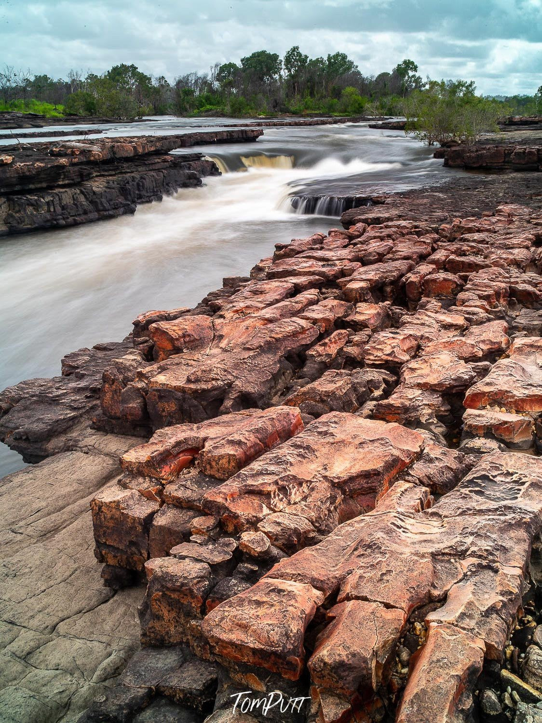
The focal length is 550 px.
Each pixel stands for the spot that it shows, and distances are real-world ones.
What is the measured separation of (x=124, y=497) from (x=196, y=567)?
95cm

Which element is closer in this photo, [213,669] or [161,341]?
[213,669]

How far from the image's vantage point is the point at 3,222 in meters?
14.0

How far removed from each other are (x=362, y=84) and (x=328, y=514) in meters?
88.1

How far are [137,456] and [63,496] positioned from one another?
3.72ft

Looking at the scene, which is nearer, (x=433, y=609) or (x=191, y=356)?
(x=433, y=609)

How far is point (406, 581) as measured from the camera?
223 cm

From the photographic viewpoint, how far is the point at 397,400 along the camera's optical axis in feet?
12.8

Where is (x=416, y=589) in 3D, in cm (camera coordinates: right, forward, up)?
(59, 220, -92)

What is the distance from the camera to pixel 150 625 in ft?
8.96

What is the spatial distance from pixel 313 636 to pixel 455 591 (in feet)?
1.97

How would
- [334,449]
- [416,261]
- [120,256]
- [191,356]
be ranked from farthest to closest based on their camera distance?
[120,256] → [416,261] → [191,356] → [334,449]

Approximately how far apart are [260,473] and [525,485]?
1.39 meters

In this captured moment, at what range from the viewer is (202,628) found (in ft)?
7.34

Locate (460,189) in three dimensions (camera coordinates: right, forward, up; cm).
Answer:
(456, 1316, 414)

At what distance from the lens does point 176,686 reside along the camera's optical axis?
7.76 feet

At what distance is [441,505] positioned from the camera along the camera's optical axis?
2768 millimetres

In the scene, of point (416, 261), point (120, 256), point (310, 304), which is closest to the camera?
point (310, 304)

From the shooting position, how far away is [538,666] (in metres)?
1.93

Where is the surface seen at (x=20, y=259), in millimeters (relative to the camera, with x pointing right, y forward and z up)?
(-5749, 12562, 2346)

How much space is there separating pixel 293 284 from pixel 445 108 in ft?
64.7

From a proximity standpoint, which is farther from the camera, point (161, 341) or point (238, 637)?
point (161, 341)

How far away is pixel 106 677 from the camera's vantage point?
2.79 m
